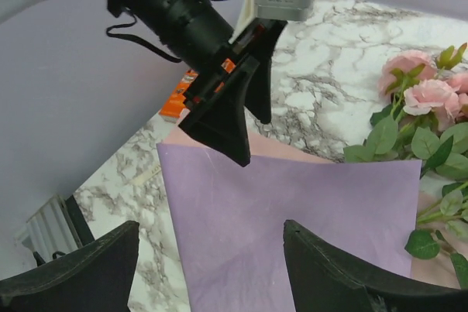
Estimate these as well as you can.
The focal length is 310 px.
**Question:** What's the along-axis gap between the gripper tips and the peach rose located at <435, 96>? (in cm)
**Answer:** 24.8

**Question:** distance left right from fingers to the peach rose located at <435, 96>? (in cm)
**Answer:** right 27.6

